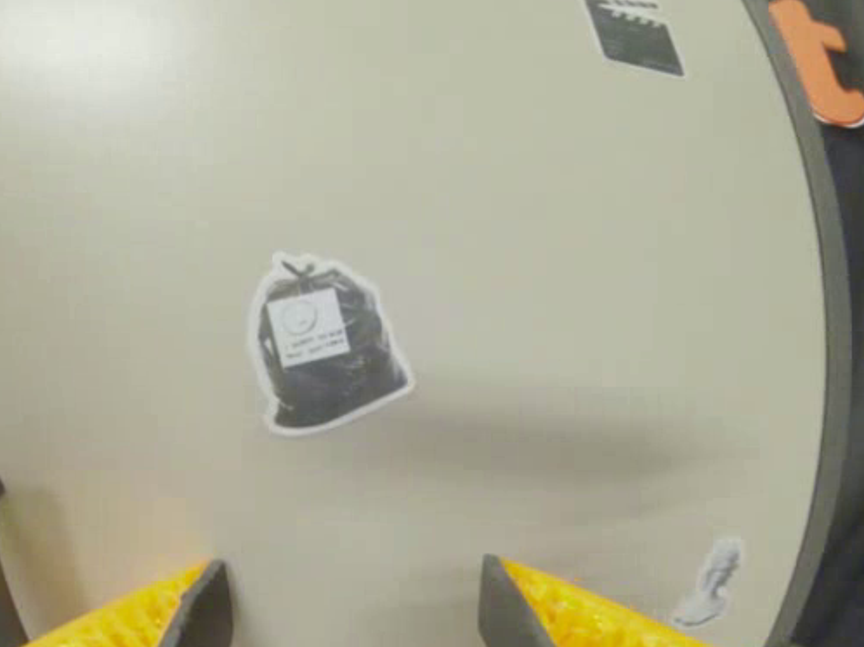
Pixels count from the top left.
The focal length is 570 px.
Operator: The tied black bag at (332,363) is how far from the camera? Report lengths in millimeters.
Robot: Around 146 millimeters.
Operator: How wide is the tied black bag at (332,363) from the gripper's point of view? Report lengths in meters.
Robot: I'd say 0.034 meters.
